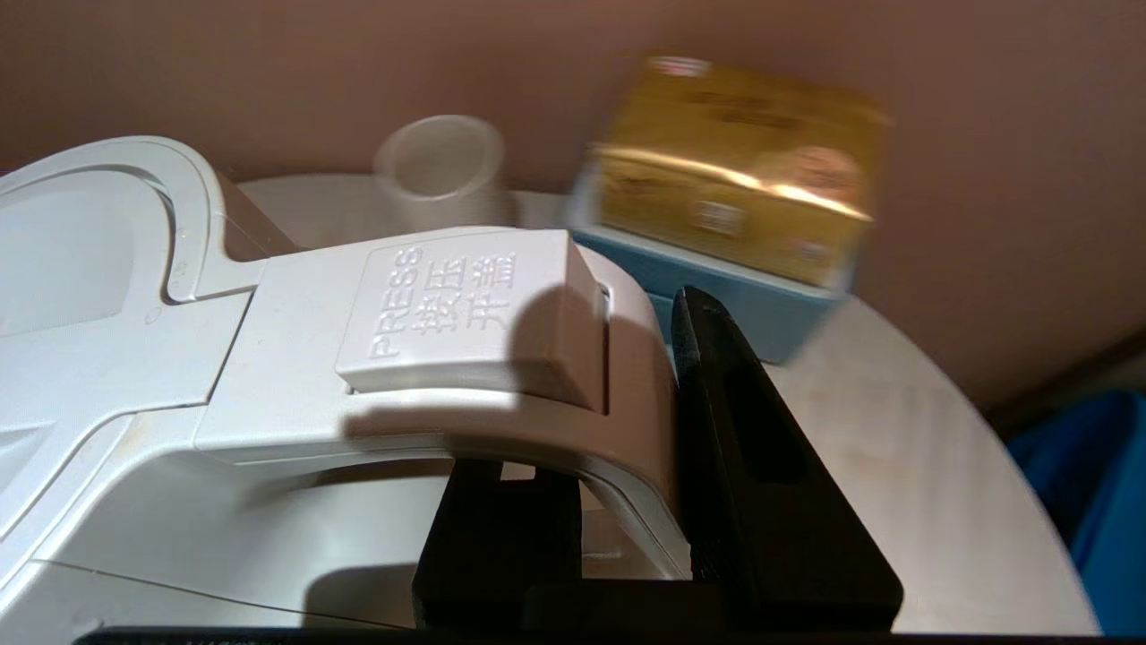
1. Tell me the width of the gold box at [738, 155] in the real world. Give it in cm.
I'd put it at 12.9 centimetres.
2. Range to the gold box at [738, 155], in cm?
The camera is 28.0 centimetres from the gold box at [738, 155].
